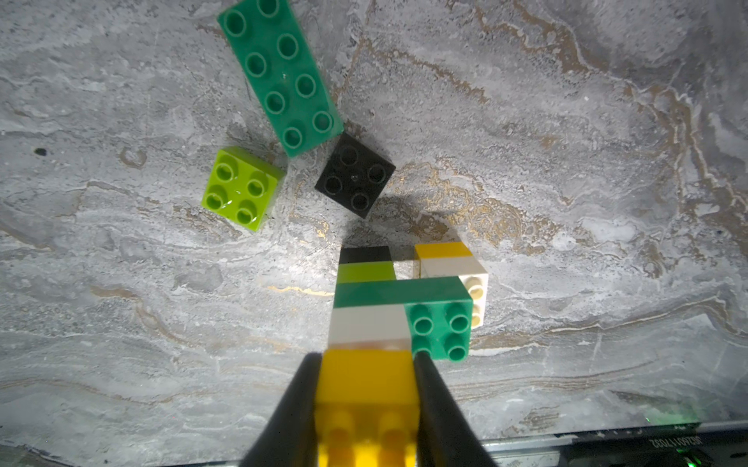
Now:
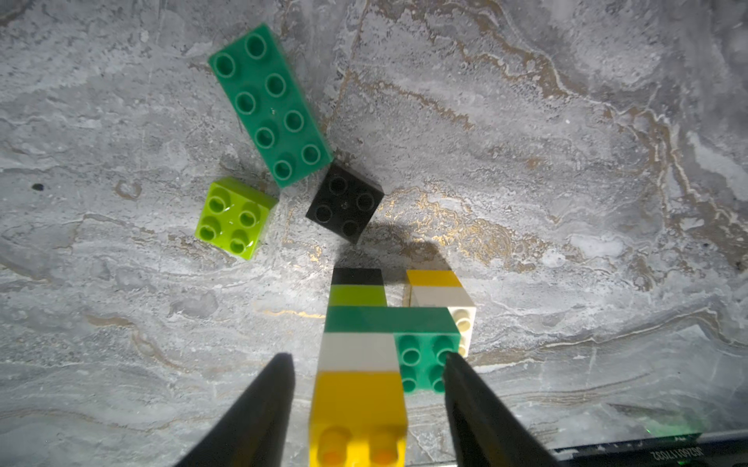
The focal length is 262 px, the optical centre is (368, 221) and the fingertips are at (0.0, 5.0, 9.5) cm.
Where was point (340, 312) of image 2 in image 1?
[349, 288]
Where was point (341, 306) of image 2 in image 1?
[349, 282]
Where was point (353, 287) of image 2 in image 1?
[361, 264]
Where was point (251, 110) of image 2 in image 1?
[261, 73]
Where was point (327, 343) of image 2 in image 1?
[336, 318]
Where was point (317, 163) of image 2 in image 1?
[328, 131]
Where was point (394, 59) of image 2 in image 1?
[410, 26]
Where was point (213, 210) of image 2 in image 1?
[221, 178]
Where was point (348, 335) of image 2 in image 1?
[357, 309]
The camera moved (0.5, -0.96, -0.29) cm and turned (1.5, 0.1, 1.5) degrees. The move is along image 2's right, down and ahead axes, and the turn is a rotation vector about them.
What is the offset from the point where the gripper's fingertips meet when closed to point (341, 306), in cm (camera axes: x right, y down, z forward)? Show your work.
Same point in image 1: (349, 282)
Lens distortion: small, but non-square pixels can throw off triangulation
Depth ≈ 13.6 cm
Right of the camera ≈ -1.4 cm
Down from the camera ≈ 4.1 cm
Offset = (right, down, depth) − fingertips = (-1.4, 4.1, 13.6) − (0.0, 5.0, 9.5) = (-1.4, -0.9, 4.1) cm
Between the fingers? no
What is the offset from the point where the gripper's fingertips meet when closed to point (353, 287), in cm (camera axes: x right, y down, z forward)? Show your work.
Same point in image 1: (361, 264)
Lens distortion: small, but non-square pixels can throw off triangulation
Depth ≈ 15.2 cm
Right of the camera ≈ -0.9 cm
Down from the camera ≈ 3.5 cm
Offset = (right, down, depth) − fingertips = (-0.9, 3.5, 15.2) − (0.0, 5.0, 9.5) = (-0.9, -1.5, 5.7) cm
Between the fingers? no
